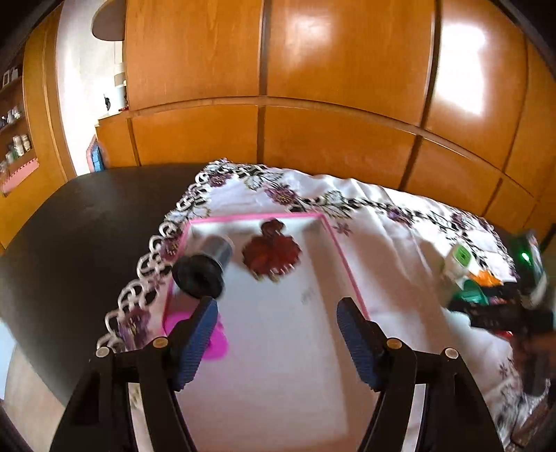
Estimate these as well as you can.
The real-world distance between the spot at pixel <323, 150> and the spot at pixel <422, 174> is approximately 0.283 m.
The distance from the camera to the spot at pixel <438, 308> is 0.222 m.
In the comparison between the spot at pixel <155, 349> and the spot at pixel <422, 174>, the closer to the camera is the spot at pixel <155, 349>.
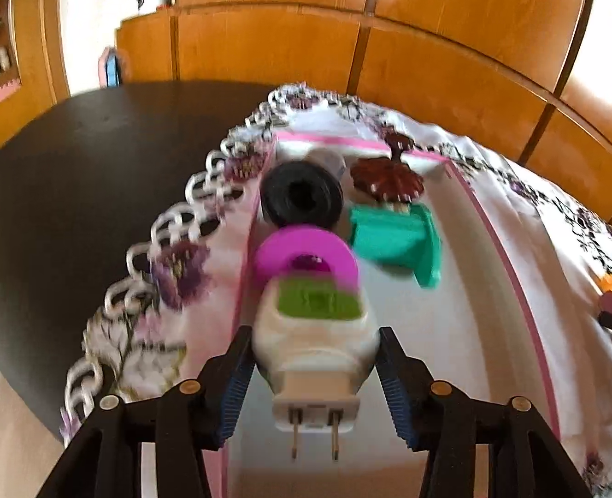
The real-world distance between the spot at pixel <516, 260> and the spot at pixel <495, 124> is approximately 0.350 m.
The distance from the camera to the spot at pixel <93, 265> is 0.178 m.
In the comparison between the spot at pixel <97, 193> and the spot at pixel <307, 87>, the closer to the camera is the spot at pixel <97, 193>.
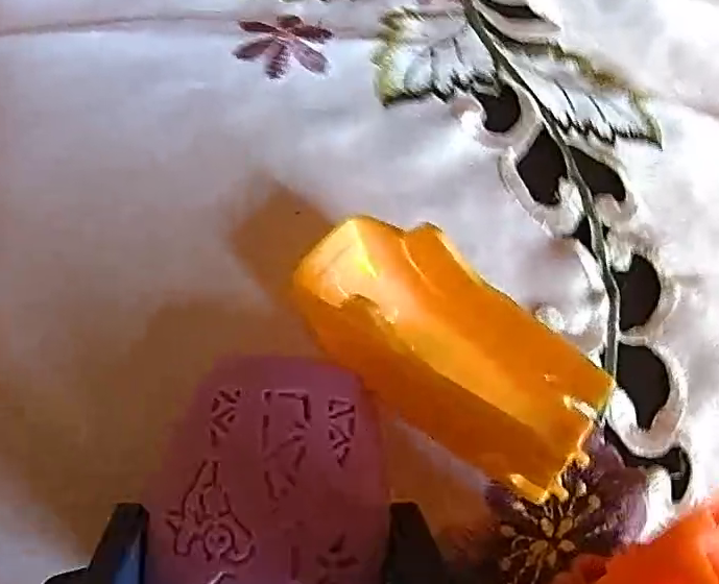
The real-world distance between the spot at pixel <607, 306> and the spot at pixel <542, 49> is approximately 0.092 m.
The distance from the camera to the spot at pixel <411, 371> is 0.124 m.
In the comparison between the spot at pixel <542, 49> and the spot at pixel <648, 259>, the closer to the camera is the spot at pixel <648, 259>.
